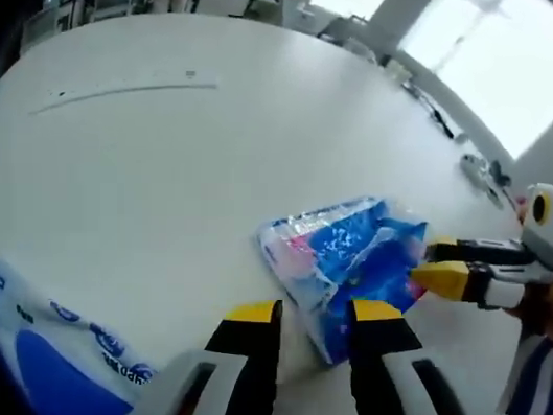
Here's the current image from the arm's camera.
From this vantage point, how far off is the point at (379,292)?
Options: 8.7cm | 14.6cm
14.6cm
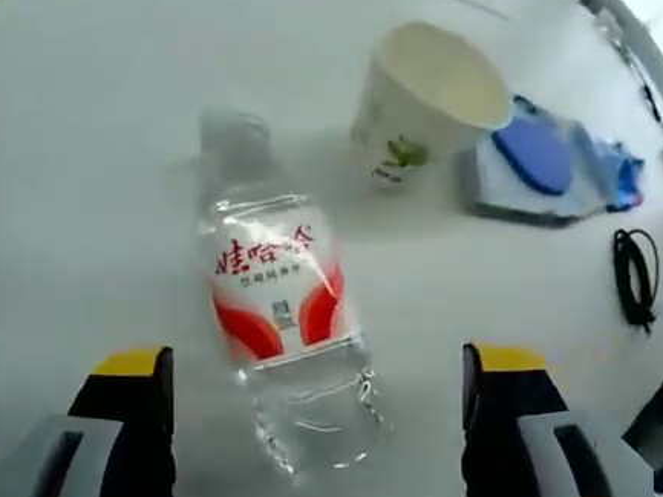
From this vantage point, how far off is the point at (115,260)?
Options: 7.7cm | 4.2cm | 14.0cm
14.0cm
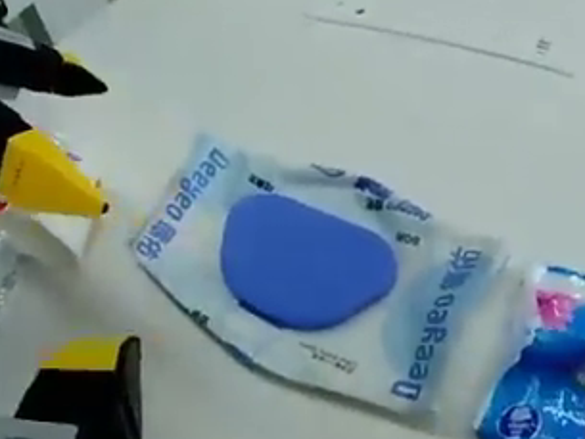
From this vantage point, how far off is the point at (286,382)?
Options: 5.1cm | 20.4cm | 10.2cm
20.4cm
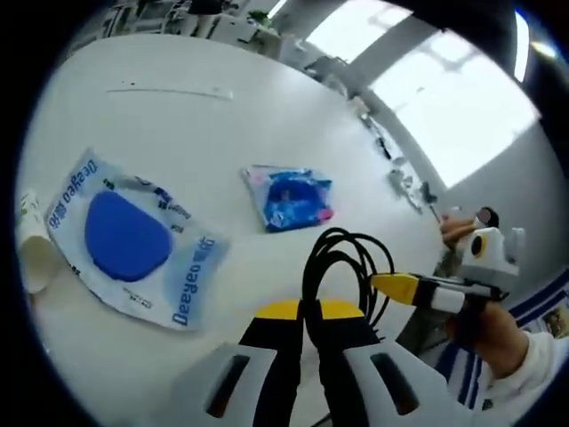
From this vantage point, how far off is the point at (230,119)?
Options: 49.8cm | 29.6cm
29.6cm
